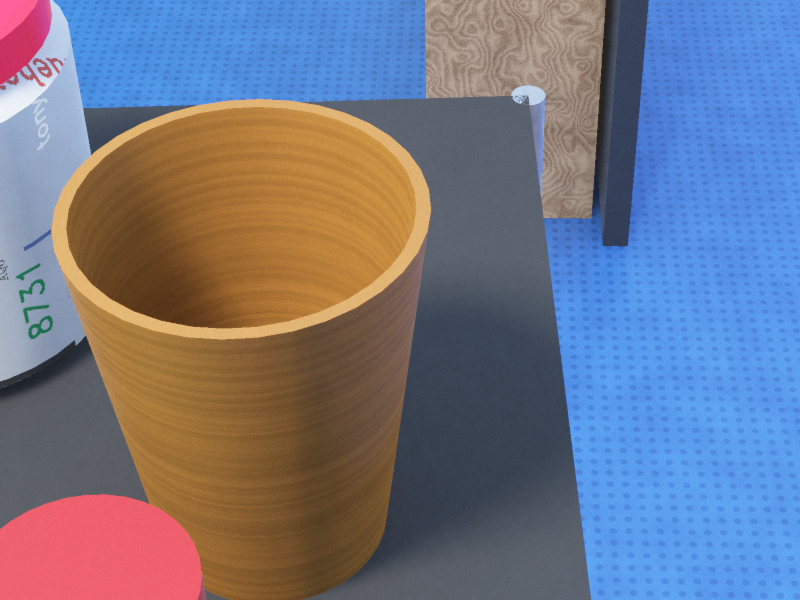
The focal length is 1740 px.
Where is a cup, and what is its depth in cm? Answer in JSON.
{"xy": [266, 399], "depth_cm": 34.7}
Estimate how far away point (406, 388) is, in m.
0.46
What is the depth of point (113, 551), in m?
0.22
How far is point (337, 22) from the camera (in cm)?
303.8
